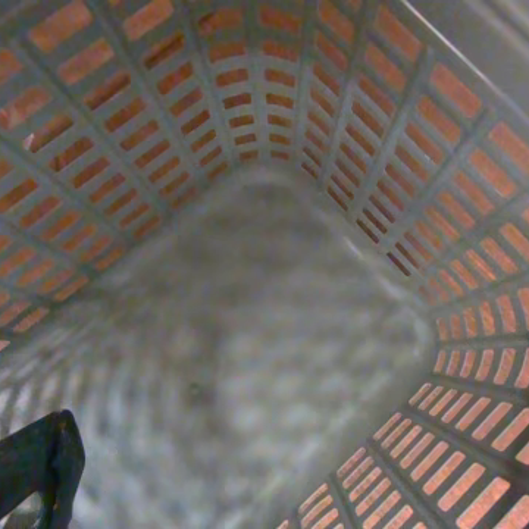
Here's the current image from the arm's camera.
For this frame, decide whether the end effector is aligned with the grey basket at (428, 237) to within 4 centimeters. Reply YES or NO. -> NO
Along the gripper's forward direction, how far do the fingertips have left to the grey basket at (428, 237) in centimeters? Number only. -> 20.9
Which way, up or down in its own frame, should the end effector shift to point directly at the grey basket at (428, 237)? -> down
